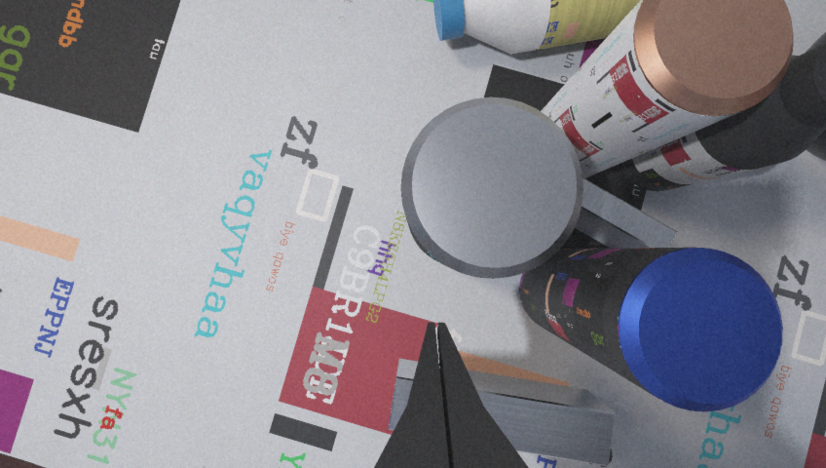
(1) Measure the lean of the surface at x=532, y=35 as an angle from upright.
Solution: 18°
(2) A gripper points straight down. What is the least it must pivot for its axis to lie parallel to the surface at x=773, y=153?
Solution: 27°
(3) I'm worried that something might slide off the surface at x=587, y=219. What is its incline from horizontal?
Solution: 90°
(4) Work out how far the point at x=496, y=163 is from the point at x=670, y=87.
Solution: 0.061m
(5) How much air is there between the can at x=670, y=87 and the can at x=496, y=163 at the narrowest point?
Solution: 0.028m
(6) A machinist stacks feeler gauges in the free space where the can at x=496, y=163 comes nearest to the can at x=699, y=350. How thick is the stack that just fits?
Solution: 0.022m
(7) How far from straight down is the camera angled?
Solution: 2°
